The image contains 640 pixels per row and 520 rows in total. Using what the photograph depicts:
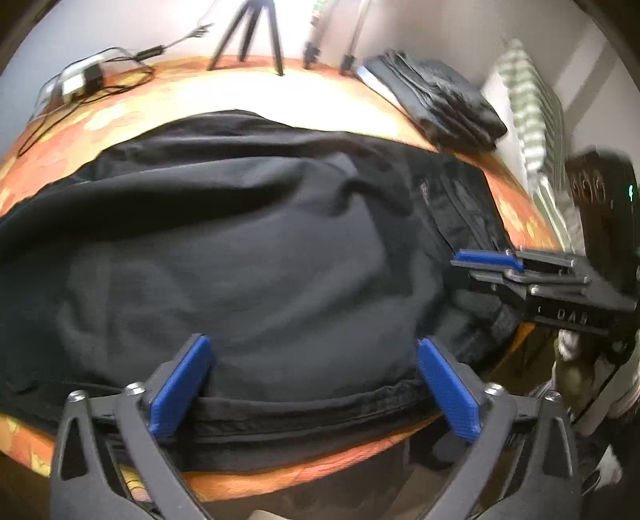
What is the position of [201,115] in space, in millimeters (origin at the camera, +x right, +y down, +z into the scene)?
(-97, -129, 166)

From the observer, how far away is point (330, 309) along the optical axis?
13.1cm

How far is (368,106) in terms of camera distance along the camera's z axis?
328 millimetres

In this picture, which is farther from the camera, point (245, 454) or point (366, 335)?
point (366, 335)

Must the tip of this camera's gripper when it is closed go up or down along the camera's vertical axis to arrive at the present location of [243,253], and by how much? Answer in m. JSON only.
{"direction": "up", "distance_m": 0.042}

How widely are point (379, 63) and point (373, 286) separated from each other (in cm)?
49.5

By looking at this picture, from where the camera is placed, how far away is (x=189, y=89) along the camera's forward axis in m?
0.239

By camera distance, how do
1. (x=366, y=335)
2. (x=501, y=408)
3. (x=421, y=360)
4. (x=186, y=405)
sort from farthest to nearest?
(x=366, y=335) > (x=421, y=360) > (x=186, y=405) > (x=501, y=408)

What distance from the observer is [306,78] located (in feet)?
1.101

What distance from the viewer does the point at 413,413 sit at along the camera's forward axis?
0.367ft

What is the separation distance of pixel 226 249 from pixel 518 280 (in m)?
0.172

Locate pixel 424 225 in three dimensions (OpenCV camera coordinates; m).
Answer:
(0.093, -0.034, 0.191)

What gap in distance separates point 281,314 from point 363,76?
0.516 meters

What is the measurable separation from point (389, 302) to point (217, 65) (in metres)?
0.468

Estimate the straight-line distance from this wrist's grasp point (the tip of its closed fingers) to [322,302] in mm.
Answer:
16

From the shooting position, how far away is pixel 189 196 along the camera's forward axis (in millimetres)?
132

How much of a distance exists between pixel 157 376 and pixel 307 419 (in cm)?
6.8

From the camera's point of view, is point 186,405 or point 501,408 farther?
point 186,405

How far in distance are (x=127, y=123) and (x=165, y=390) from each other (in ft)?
0.926

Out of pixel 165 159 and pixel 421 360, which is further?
pixel 165 159

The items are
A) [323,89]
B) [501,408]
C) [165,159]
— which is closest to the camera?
[501,408]

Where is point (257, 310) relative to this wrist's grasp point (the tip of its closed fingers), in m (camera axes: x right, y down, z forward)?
(-0.029, -0.012, -0.009)

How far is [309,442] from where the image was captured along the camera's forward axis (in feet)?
0.307

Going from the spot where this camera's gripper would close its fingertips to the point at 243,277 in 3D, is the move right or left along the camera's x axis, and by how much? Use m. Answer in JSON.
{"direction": "left", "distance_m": 0.038}

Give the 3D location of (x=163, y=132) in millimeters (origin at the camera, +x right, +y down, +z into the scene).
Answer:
(-128, -113, 157)

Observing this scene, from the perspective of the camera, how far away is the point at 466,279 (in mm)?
141

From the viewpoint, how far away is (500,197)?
324 mm
